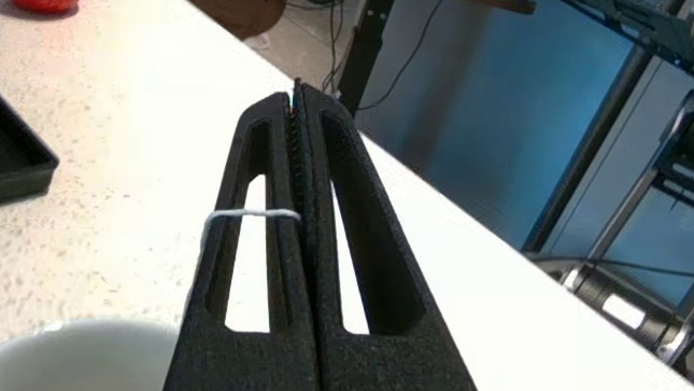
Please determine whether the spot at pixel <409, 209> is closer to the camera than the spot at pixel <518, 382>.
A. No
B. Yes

A

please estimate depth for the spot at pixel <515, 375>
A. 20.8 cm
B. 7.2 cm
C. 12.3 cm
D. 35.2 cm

D

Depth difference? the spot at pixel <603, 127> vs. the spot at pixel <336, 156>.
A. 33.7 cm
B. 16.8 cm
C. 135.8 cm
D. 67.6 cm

C

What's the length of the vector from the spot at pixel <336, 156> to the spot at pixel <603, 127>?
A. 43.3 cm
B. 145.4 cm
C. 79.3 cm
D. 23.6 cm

B

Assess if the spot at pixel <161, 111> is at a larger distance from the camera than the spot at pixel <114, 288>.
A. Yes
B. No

A

